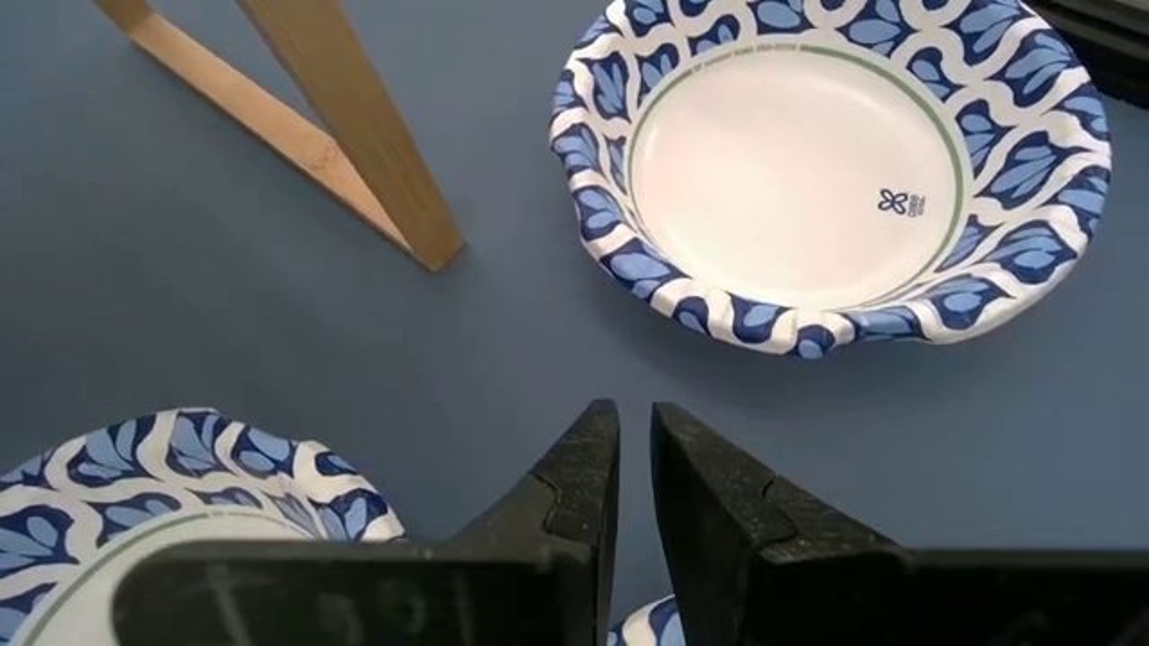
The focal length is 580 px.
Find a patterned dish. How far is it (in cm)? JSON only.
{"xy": [832, 153], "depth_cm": 24.1}
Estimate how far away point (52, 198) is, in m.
0.281
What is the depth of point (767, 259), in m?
0.226
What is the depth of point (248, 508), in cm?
19.7
